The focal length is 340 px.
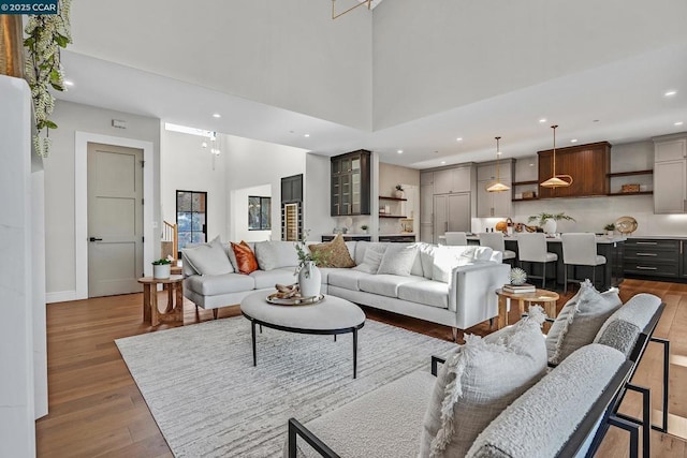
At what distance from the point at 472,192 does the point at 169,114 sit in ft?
23.8

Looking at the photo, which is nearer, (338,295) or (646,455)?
(646,455)

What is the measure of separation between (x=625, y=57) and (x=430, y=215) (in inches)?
262

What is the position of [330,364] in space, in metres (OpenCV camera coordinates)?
(-0.10, 1.05, 2.62)

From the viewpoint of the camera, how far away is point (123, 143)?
5.20 metres

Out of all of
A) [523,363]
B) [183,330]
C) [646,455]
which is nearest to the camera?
[523,363]

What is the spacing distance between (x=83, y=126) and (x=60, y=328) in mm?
2958

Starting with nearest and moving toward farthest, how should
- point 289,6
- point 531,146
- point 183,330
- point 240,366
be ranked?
point 240,366, point 183,330, point 289,6, point 531,146

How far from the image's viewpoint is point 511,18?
416cm

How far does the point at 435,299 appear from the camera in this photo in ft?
10.6

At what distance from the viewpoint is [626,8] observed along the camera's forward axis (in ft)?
10.9

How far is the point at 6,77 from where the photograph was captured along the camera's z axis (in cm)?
89

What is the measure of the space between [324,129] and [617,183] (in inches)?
249

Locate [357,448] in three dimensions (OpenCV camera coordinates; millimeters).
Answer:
(43, 654, 1002)

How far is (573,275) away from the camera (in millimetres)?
5742

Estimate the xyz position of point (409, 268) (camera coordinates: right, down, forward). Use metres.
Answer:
(0.79, 0.48, 4.05)

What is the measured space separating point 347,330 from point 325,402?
47 centimetres

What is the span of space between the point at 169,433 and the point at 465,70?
501cm

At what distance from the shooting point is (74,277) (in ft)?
15.8

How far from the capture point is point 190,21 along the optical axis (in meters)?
4.03

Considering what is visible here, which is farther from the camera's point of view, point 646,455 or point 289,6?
point 289,6

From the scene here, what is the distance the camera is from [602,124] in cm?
565

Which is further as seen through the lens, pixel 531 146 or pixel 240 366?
pixel 531 146
